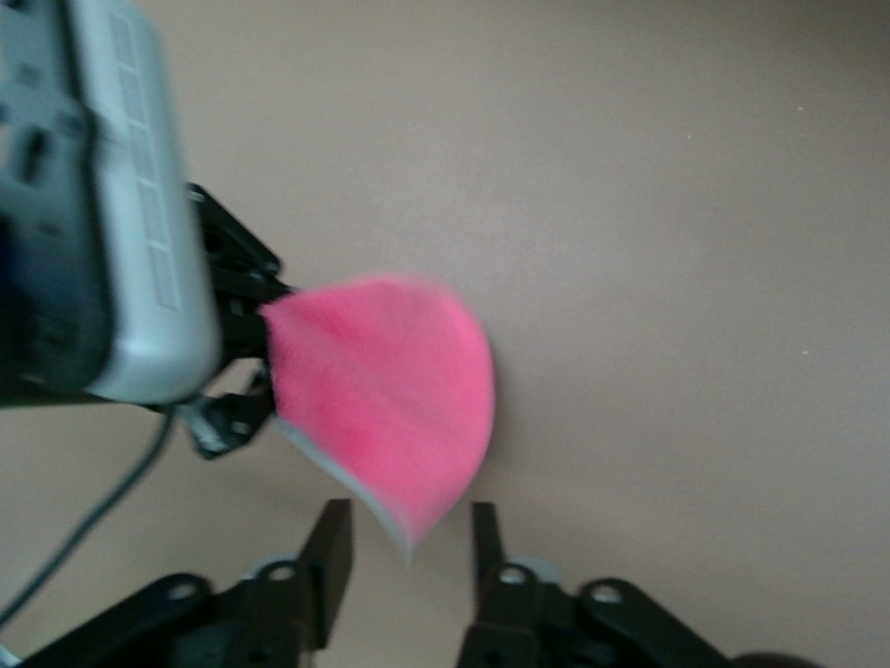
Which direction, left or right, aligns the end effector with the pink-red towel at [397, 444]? left
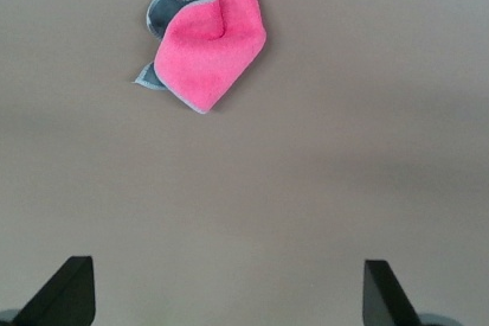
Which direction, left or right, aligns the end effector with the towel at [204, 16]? left
